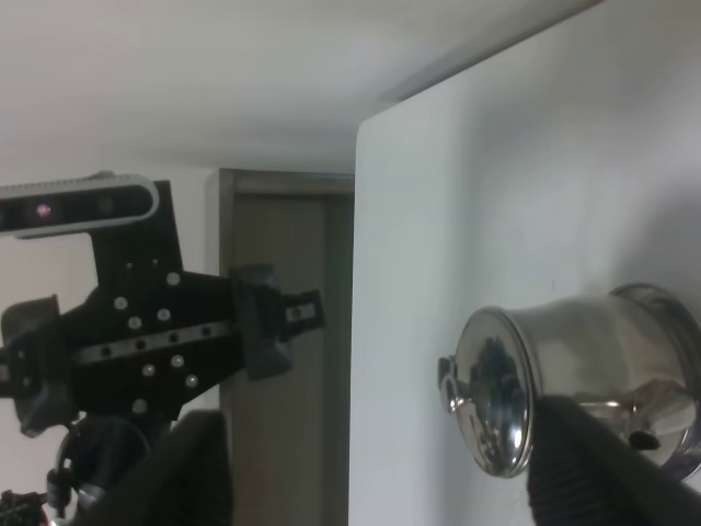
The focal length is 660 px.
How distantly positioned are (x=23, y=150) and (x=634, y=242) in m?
0.804

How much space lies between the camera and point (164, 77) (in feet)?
1.939

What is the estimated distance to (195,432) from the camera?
10.4cm

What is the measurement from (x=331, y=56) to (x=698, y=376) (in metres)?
0.376

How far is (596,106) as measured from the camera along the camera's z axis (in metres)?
0.416

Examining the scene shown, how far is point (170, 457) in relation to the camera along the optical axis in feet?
0.317

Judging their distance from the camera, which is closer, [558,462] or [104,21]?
[558,462]

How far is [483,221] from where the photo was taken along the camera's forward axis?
545 millimetres

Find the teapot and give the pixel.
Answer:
(587, 351)

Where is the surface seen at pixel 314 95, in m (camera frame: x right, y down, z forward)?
(-0.033, -0.168, 0.648)

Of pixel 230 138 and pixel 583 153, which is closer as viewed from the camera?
pixel 583 153

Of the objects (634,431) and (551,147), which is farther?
(551,147)

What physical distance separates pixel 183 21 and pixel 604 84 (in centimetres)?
28.6

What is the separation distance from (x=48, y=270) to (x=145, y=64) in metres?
0.570

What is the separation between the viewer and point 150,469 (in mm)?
94

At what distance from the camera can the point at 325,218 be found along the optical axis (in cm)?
110.6

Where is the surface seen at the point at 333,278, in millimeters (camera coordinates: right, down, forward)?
(-25, 19, 1117)

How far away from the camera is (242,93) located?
2.104ft
